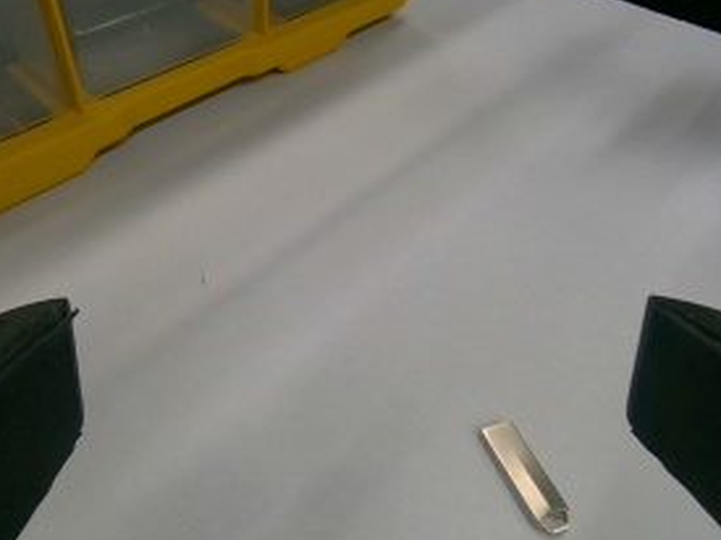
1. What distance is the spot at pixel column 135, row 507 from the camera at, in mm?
169mm
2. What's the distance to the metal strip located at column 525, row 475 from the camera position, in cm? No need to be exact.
20cm
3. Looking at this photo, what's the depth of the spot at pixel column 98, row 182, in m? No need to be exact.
0.26m
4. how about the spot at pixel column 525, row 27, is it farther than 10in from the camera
yes
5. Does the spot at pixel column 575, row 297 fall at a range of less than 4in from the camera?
no
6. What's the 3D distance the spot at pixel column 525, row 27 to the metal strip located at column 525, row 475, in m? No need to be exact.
0.34m
